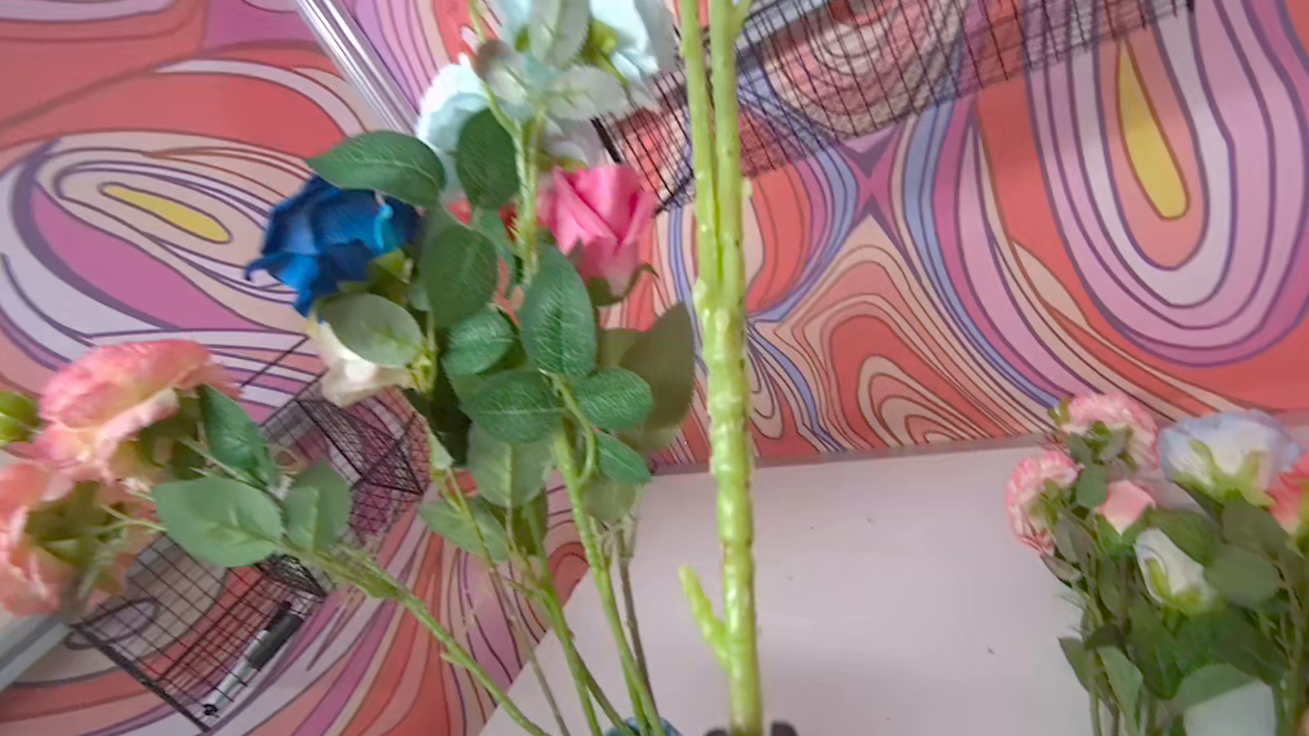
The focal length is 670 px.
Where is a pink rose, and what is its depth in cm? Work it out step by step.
Position in the image: (595, 205)
Opposite edges: (541, 194), (644, 238)
Size in pixels = √((644 − 541)² + (238 − 194)²) = 112 px
Real size ≈ 4.7 cm
Depth = focal length × real size ÷ size in pixels = 670 × 4.7 ÷ 112 = 28.1 cm
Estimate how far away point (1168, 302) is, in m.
0.582
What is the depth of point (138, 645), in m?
0.598
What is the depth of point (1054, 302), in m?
0.631
